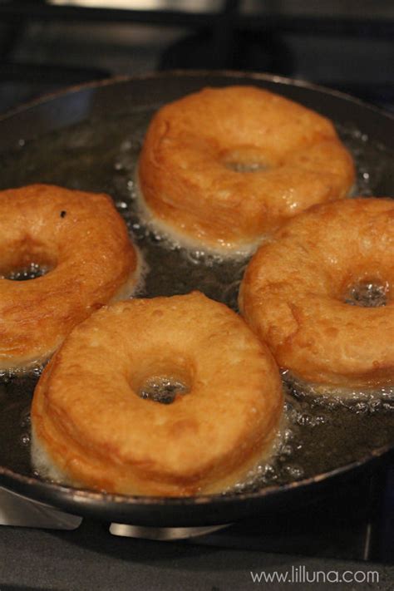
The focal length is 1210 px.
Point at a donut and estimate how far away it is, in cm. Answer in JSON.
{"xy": [151, 429], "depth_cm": 40.9}
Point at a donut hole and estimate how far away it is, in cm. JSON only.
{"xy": [163, 381], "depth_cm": 45.5}
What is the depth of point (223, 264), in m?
0.509
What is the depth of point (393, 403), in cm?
44.8
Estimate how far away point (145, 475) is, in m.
0.406
